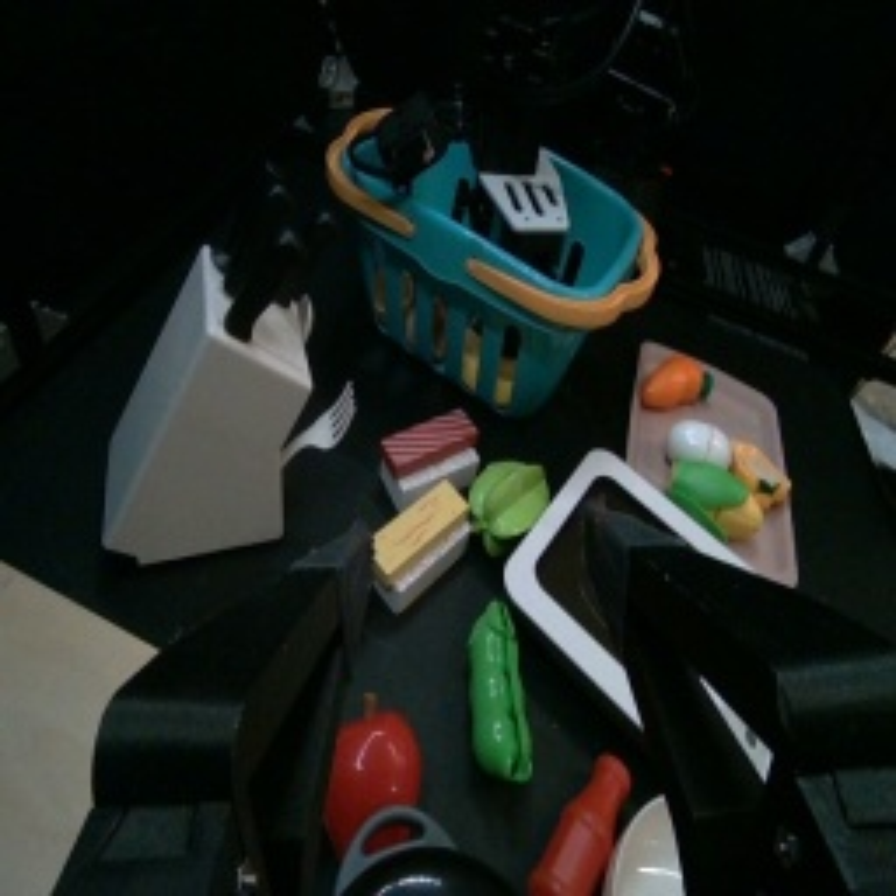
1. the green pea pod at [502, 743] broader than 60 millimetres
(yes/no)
no
